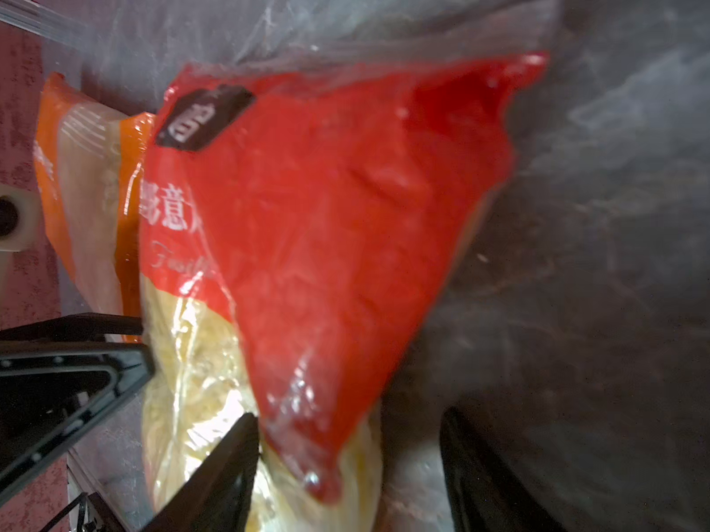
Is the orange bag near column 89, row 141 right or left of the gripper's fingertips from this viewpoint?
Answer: left
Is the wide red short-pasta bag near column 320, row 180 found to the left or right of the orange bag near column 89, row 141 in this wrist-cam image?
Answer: right
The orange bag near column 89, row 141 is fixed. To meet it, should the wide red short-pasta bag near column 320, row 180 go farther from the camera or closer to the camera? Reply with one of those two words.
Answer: farther
